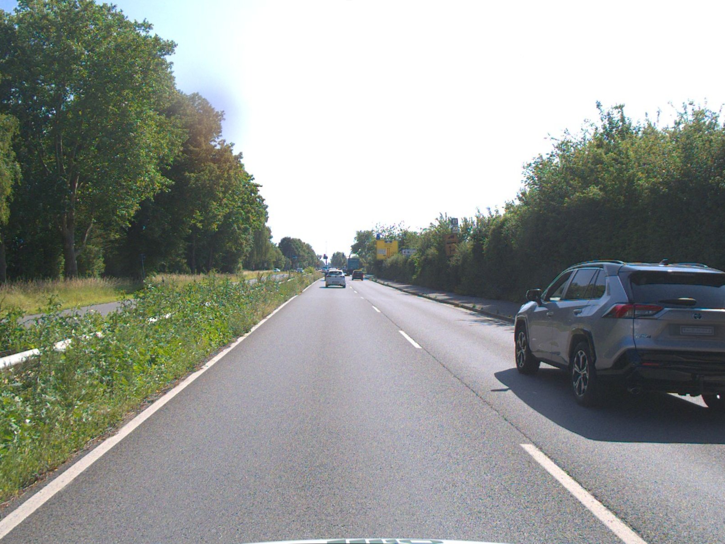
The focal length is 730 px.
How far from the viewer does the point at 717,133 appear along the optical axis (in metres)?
18.1

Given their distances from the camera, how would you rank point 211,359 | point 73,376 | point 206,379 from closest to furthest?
point 73,376
point 206,379
point 211,359

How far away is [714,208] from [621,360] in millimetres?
11244

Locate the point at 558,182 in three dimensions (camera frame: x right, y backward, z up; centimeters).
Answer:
(698, -2628, 307)

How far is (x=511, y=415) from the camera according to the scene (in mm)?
7805

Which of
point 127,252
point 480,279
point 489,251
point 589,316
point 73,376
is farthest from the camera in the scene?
point 127,252

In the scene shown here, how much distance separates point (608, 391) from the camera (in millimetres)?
8002

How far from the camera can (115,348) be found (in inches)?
319

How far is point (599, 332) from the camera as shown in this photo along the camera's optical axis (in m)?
8.23

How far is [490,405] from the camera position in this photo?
8316mm

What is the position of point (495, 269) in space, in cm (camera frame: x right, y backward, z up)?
(693, -3849, 13)

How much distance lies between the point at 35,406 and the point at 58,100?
143 ft

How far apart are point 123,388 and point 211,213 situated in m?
49.3

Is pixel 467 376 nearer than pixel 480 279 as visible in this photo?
Yes

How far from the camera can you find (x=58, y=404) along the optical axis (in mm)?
6264

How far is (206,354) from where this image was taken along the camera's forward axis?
480 inches

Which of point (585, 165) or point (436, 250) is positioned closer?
point (585, 165)

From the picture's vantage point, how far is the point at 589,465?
19.5 ft

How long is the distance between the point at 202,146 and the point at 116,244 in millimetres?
12043

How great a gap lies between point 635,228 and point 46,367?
18278mm

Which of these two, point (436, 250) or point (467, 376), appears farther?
point (436, 250)

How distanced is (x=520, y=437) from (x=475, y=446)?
2.12 feet

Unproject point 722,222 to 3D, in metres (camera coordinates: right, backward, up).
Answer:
(8.12, -16.71, 1.07)
